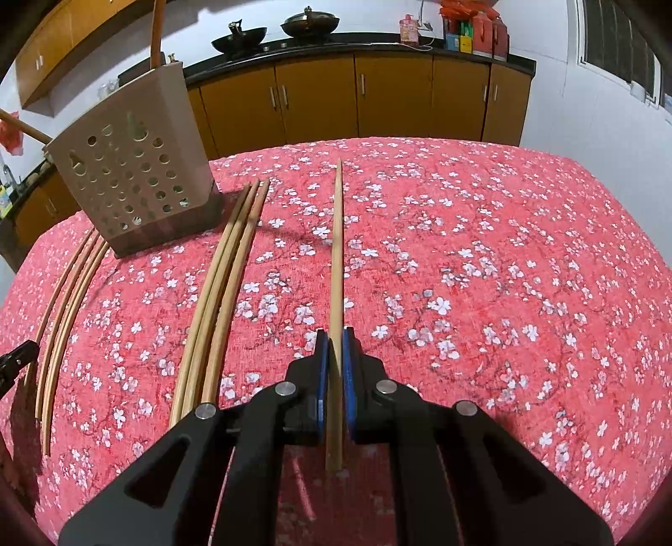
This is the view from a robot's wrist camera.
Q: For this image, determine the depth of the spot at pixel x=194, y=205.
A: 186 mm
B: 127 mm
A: A
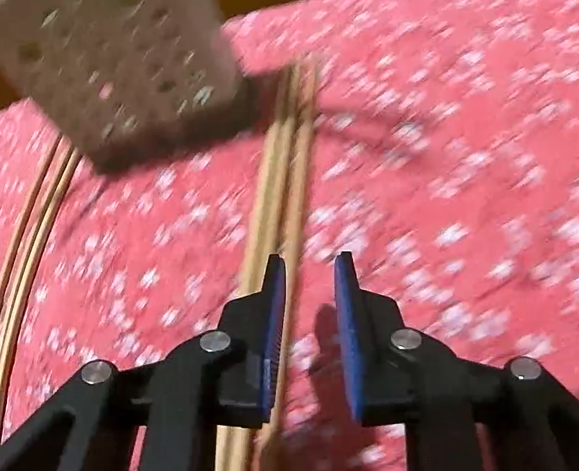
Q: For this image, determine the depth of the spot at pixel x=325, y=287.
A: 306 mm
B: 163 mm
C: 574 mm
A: B
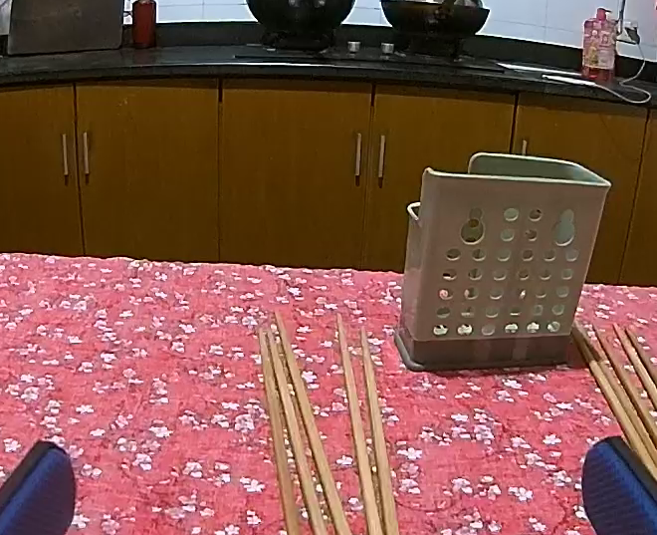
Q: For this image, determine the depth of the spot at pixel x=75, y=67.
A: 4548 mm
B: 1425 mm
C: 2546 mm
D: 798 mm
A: B
